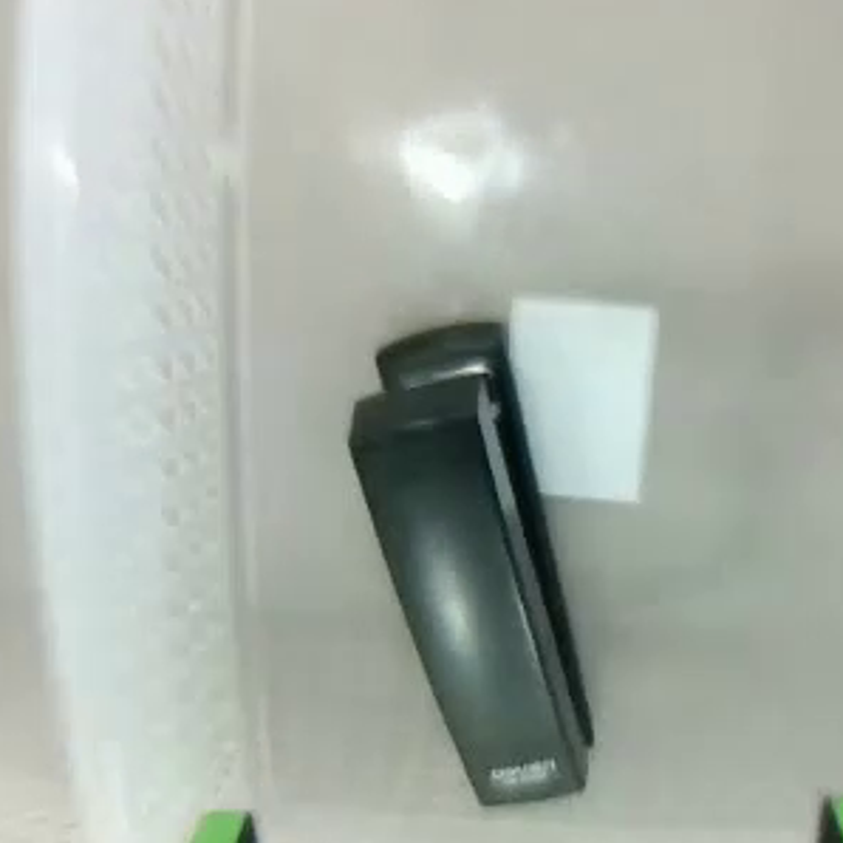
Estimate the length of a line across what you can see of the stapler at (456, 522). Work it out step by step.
True span: about 11.7 cm
Edge pixels: (414, 335), (519, 801)
Span in pixels = sqrt((519 - 414)^2 + (801 - 335)^2) = 478 px
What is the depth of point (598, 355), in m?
0.252
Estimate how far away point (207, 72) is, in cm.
22.5
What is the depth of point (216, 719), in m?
0.267
